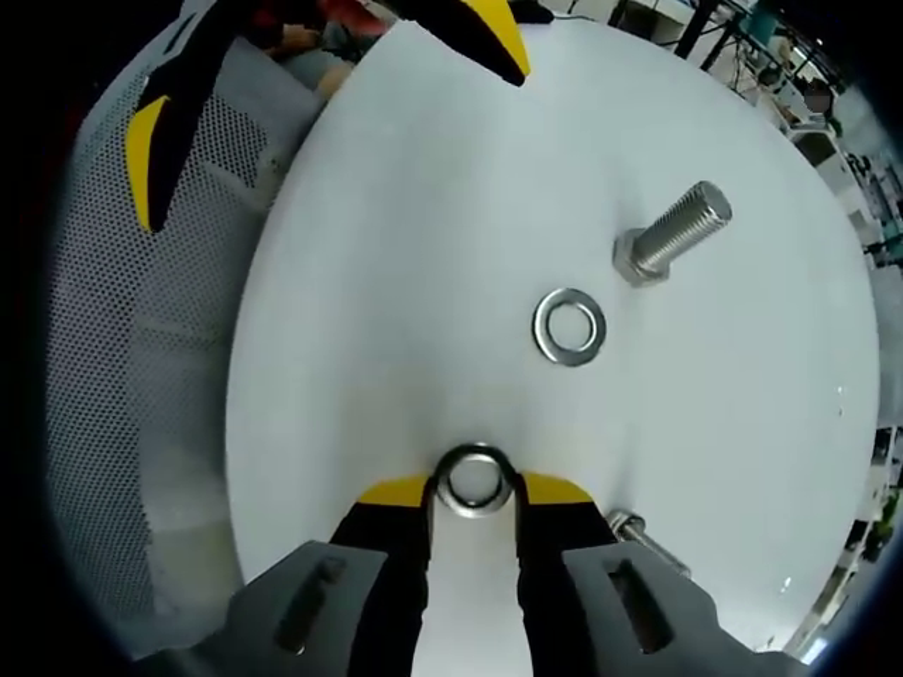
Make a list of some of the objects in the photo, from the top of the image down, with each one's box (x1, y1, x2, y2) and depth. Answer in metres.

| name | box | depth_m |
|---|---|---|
| silver hex bolt | [612, 181, 732, 288] | 0.116 |
| silver hex bolt | [607, 509, 691, 578] | 0.106 |

